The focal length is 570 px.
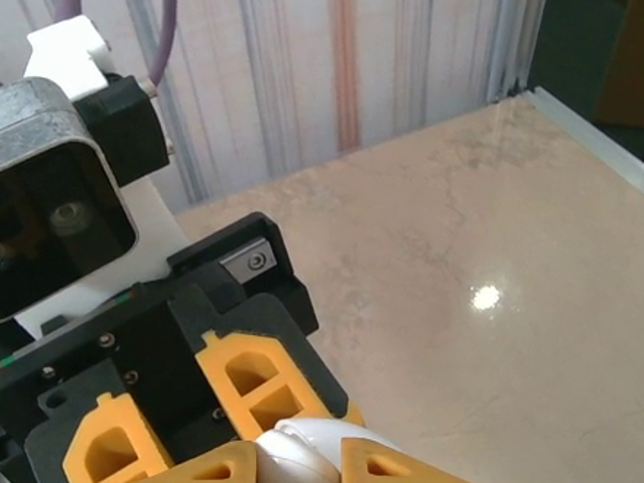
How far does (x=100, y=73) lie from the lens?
0.436 ft

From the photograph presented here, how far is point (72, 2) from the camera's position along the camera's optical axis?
0.163m

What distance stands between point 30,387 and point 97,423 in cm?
2.7

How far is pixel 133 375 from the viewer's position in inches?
6.26

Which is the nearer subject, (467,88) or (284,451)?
(284,451)

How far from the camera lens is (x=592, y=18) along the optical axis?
8.477 ft

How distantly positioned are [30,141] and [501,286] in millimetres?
533

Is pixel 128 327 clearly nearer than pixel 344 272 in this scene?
Yes

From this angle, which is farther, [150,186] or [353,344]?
[353,344]

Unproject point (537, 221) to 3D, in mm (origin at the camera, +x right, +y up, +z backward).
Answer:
(237, 21, -637)

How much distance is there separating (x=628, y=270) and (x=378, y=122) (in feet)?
1.246

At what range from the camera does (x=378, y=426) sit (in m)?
0.488

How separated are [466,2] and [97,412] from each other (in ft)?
2.422

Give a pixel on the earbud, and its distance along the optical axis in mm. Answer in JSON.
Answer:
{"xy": [305, 476], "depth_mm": 86}

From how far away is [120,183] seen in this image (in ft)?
0.449

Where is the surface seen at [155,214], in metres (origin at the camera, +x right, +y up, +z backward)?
(-0.047, 0.008, -0.161)

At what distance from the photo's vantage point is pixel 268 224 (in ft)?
0.570

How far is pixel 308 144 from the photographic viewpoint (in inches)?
31.01
